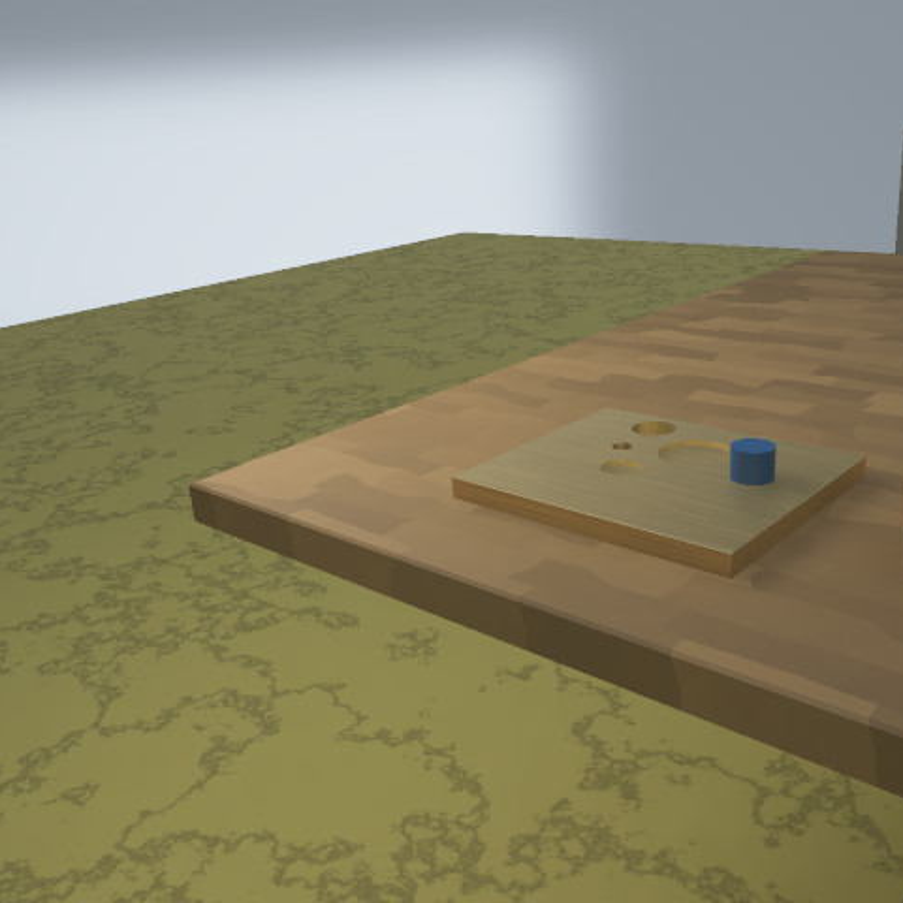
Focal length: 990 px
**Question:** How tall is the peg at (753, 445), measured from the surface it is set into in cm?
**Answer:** 2.0 cm

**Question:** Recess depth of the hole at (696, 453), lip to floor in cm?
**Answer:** 0.4 cm

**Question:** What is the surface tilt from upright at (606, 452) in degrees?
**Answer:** 87°

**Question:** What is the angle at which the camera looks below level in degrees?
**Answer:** 20°

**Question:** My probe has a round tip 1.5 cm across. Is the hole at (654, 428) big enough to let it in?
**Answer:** yep

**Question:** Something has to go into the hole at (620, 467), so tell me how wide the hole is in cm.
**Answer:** 2.5 cm

